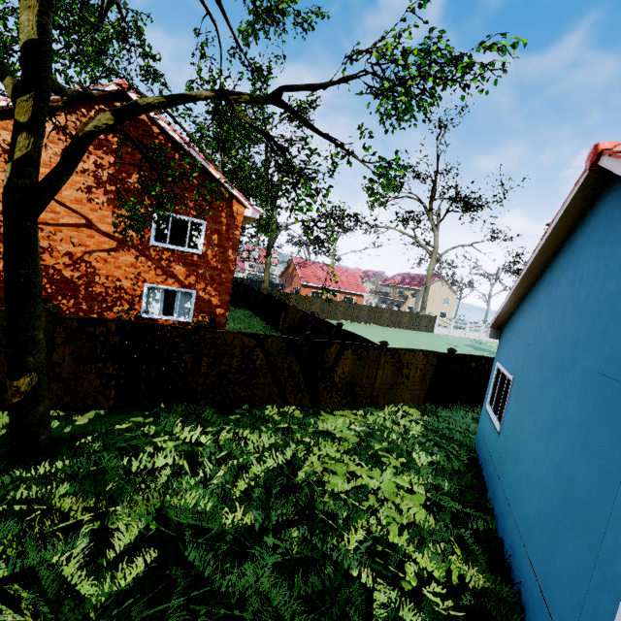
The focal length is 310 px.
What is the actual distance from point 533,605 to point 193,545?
491 centimetres

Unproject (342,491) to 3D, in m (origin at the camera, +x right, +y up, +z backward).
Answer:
(0.69, -3.93, -6.75)

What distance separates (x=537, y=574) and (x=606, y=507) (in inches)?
76.8

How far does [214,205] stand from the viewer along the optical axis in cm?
1332

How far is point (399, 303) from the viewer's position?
217ft

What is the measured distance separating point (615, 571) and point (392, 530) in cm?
371

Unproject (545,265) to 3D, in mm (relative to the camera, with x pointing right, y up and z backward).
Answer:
(5169, 991, -6820)

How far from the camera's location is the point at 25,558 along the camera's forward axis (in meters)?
3.97

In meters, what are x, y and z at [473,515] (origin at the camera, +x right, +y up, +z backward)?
(3.51, -4.41, -6.67)

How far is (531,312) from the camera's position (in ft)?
23.3

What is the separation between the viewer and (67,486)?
5215mm

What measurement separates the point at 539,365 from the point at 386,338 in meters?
24.7

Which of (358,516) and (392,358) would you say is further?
(392,358)

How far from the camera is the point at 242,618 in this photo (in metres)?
3.89

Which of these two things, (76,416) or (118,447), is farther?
(76,416)

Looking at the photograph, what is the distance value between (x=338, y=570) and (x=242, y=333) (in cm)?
600

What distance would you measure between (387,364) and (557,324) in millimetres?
6384

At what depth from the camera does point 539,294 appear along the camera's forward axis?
22.3 feet

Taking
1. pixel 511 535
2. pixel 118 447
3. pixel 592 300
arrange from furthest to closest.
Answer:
pixel 118 447
pixel 511 535
pixel 592 300

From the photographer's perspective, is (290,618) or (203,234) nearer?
(290,618)

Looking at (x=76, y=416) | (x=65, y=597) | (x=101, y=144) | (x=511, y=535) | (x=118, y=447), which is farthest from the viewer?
(x=101, y=144)

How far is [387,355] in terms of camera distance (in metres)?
11.4

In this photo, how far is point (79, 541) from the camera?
14.2 feet
